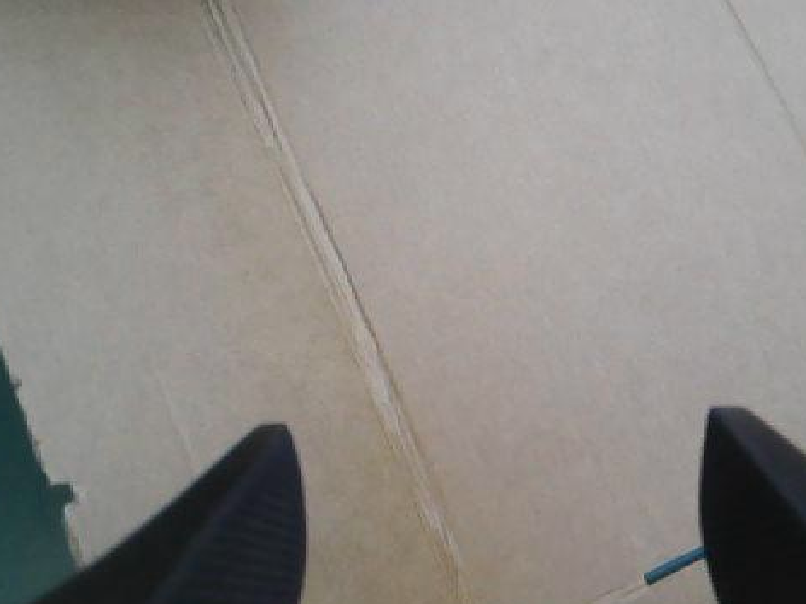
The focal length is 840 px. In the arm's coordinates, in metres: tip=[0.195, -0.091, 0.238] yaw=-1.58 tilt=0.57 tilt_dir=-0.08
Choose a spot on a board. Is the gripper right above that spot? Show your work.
Board: at (552, 231)
Going straight down, the gripper lands at: (479, 451)
Gap right in the picture ≈ 0.028 m
Gap up in the picture ≈ 0.076 m
Picture right, in the arm's axes = (cos(yaw), sin(yaw)) = (cos(-1.58), sin(-1.58)) = (-0.009, -1.000)
Picture up, in the arm's axes = (-sin(yaw), cos(yaw)) = (1.000, -0.009)
Move = gap right × picture right + gap up × picture up = 0.028 × (-0.009, -1.000) + 0.076 × (1.000, -0.009) = (0.076, -0.029) m
Goal = tip + move = (0.195, -0.091) + (0.076, -0.029) = (0.271, -0.120) m
Length of the move = √(0.076² + (-0.029)²) = 0.081 m
Lined up (within 0.02 m)? 0.081 ≥ 0.02, so no
